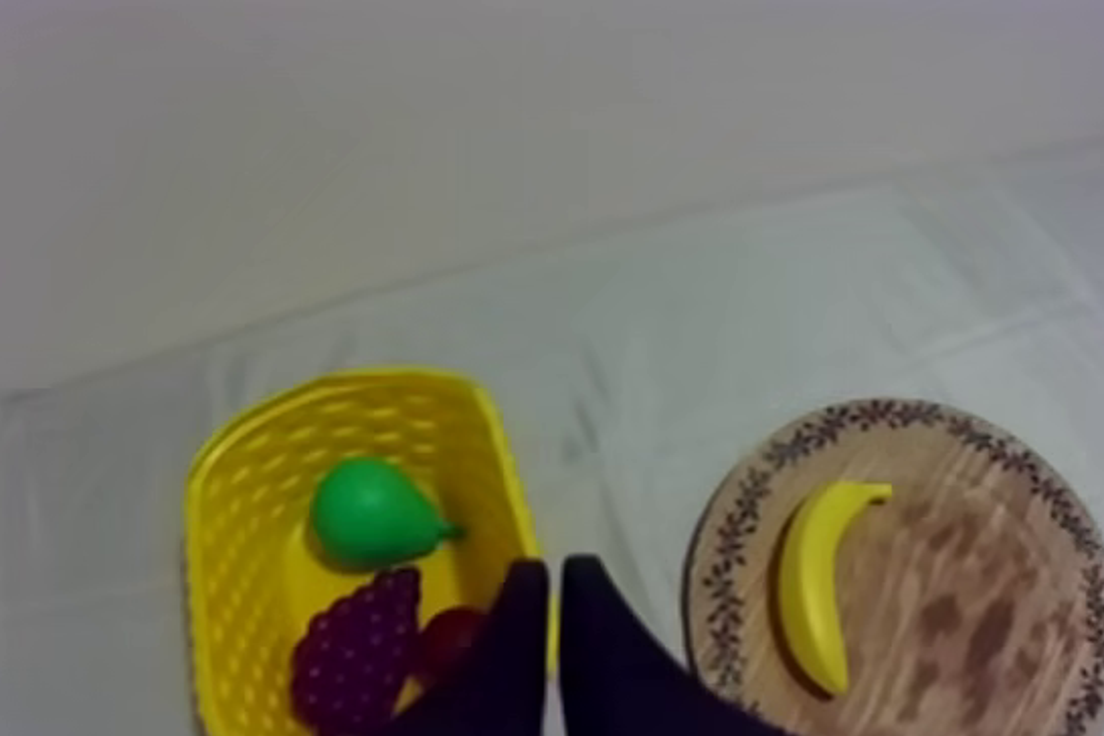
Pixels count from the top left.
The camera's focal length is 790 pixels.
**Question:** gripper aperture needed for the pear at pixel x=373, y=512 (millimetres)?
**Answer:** approximately 77 millimetres

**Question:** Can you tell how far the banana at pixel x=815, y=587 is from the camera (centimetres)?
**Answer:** approximately 44.2 centimetres

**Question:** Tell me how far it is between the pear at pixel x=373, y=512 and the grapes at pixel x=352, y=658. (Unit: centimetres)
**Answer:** approximately 9.4 centimetres

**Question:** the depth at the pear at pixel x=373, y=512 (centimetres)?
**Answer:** approximately 48.2 centimetres

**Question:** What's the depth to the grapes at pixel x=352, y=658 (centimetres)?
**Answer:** approximately 43.6 centimetres

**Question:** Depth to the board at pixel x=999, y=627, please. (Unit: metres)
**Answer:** approximately 0.434 metres

